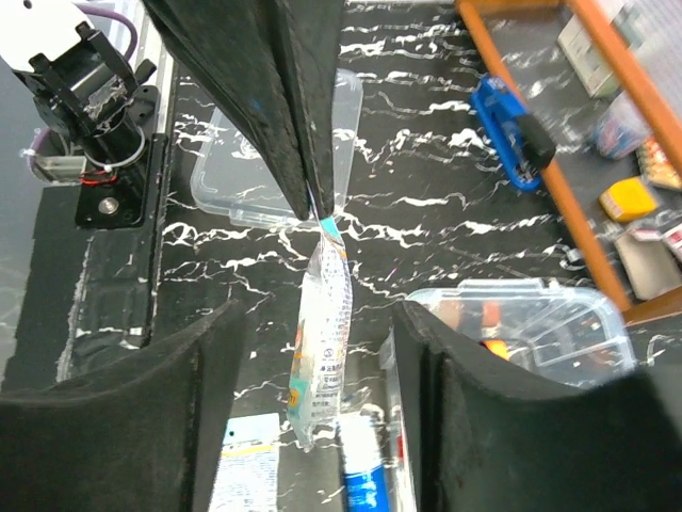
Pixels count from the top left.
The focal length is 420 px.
Where would the box @ (232, 184) land, bottom or top, once the image is given a quarter-turn counterclockwise?
Options: bottom | top
bottom
Is it true that the blue stapler is anywhere but the left half of the image?
Options: no | yes
yes
